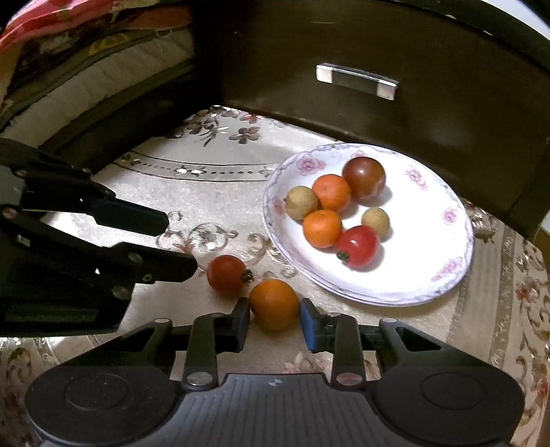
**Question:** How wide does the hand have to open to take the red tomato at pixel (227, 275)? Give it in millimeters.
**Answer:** 29 mm

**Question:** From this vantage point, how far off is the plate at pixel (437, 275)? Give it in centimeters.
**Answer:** 16.0 cm

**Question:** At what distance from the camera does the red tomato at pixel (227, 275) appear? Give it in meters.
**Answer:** 0.169 m

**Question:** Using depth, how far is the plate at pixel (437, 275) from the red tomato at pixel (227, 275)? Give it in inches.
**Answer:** 6.0 in

